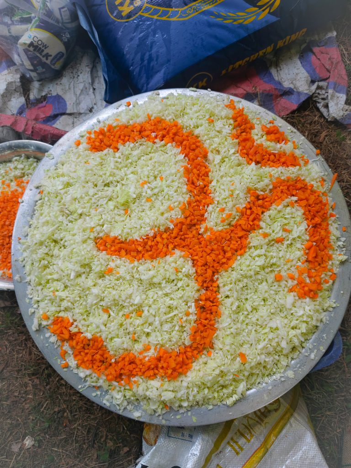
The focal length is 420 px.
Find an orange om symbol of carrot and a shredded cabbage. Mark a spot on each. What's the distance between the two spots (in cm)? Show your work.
Orange om symbol of carrot: at (209, 241), depth ≈ 73.6 cm
Shredded cabbage: at (157, 283), depth ≈ 72.0 cm
Gap in the image plane ≈ 11.5 cm
Depth gap = 73.6 − 72.0 = 1.6 cm
Total distance = √(gap in the image plane² + depth gap²) = √(11.5² + 1.6²) = 11.6 cm
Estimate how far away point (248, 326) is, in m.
0.713
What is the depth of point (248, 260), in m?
0.726
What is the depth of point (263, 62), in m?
0.981
